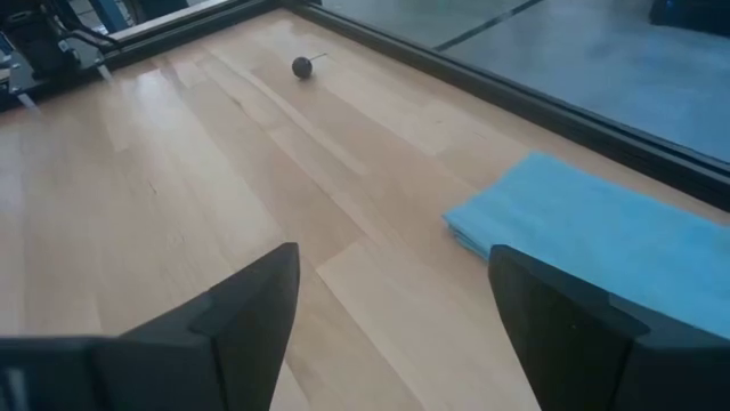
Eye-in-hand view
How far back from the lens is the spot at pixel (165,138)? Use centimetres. 40.7 cm.
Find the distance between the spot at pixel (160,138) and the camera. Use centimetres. 40.8 cm.
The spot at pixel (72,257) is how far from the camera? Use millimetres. 296 mm.
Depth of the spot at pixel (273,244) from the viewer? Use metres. 0.278 m.
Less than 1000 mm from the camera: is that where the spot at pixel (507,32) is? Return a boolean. False
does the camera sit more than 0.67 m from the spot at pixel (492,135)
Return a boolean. False
